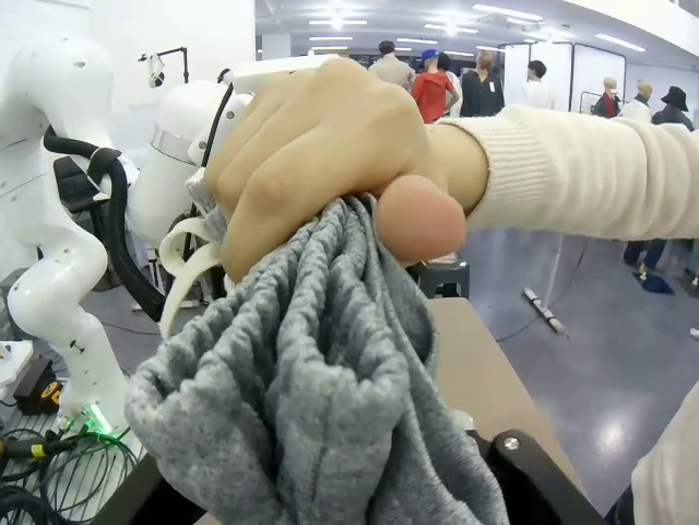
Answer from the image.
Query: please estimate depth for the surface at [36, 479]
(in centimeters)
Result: Its depth is about 53.7 cm.
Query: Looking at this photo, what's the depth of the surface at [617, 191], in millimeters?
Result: That's 229 mm.
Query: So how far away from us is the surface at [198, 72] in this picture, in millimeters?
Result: Roughly 3233 mm.
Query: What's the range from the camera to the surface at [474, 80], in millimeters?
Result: Close to 3839 mm.
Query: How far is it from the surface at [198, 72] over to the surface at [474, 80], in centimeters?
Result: About 287.3 cm apart.
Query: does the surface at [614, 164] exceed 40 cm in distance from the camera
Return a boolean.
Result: false
